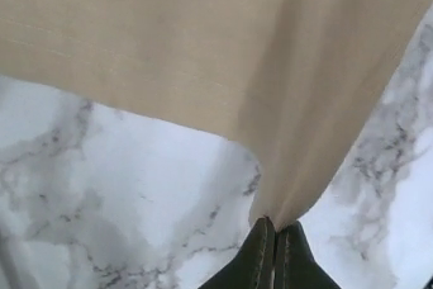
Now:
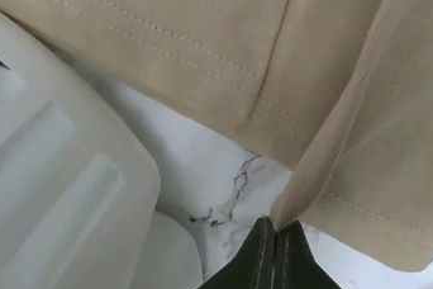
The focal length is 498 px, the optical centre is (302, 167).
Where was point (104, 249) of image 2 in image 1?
out of view
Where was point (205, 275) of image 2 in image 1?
[1, 238]
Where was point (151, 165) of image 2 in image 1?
out of view
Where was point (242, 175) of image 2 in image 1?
out of view
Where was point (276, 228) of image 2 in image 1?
on the gripper
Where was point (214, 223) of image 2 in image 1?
out of view
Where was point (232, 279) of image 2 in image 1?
on the gripper
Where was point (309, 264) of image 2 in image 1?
on the gripper
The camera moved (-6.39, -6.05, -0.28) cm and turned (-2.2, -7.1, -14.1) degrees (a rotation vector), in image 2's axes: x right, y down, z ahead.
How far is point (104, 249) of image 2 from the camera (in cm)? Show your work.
In image 1: out of view, so can't triangulate
Depth by eye ~ 15.3 cm
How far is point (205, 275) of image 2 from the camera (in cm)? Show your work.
In image 1: (1, 238)
Lens distortion: small
Without the rotation = (1, 238) rotated by (2.2, 7.1, 14.1) degrees = (75, 152)
Parallax in x = 75 - 205 = -130 px
Pixels from centre = 75 - 302 = -227 px
Depth = (focal length * move right - pixels from centre * move ahead) / parallax = (498 * (-6.39) - (-227) * (-0.28)) / (-130) = (-3182.22 - 63.56) / (-130) = -3245.78 / (-130) = 25.0 cm
